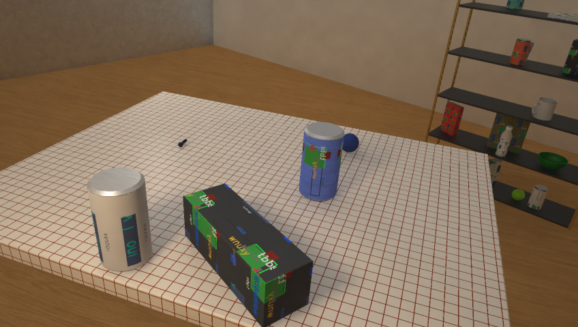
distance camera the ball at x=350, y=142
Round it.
Around 0.89 m

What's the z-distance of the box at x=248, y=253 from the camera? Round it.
Around 0.50 m

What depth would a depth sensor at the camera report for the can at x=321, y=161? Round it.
Around 0.69 m

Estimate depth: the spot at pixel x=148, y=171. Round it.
Around 0.79 m

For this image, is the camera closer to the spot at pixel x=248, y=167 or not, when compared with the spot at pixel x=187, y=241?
No

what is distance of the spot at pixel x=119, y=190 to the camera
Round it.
Around 0.50 m

